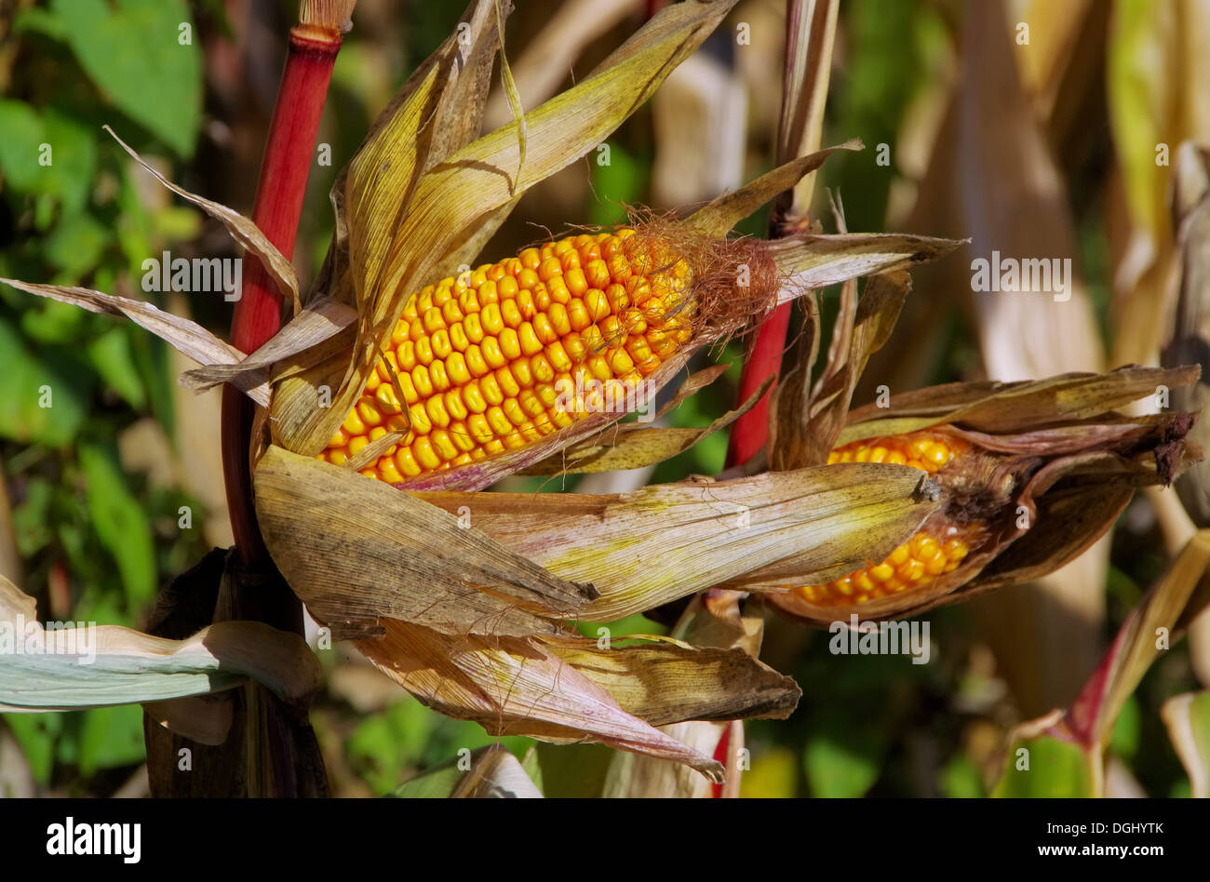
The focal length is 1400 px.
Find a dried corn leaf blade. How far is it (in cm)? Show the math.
Position in the image: (705, 528)
Opposite edges: (424, 500), (936, 503)
Size in the image = sqrt((936 - 424)**2 + (503 - 500)**2) = 512 px
True size ~ 14.3 cm
Depth = focal length * true size / size in the image = 1400 * 14.3 / 512 = 39.1 cm
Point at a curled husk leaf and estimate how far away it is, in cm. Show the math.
Position in the image: (1016, 474)
Opposite edges: (770, 598), (1198, 373)
Size in the image = sqrt((1198 - 770)**2 + (598 - 373)**2) = 484 px
True size ~ 15.6 cm
Depth = focal length * true size / size in the image = 1400 * 15.6 / 484 = 45.1 cm
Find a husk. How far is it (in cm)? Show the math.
Position in the image: (559, 535)
Opposite edges: (274, 554), (932, 511)
Size in the image = sqrt((932 - 274)**2 + (554 - 511)**2) = 659 px
True size ~ 17.8 cm
Depth = focal length * true size / size in the image = 1400 * 17.8 / 659 = 37.8 cm
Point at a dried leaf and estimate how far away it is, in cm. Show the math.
Position in the image: (516, 692)
Opposite edges: (359, 641), (719, 765)
Size in the image = sqrt((719 - 359)**2 + (765 - 641)**2) = 381 px
True size ~ 10.5 cm
Depth = focal length * true size / size in the image = 1400 * 10.5 / 381 = 38.6 cm
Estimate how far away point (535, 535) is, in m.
0.38
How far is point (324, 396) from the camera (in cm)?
36.6
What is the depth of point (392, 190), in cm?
36.0
